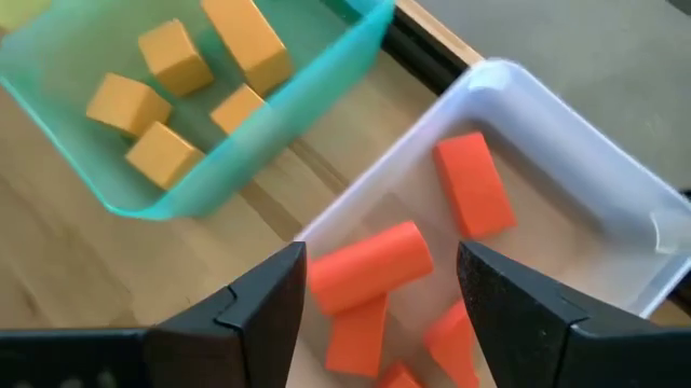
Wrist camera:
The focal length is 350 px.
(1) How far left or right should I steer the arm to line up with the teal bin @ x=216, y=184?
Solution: About 0.085 m left.
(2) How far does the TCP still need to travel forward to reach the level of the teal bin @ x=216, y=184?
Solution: About 0.087 m, forward only.
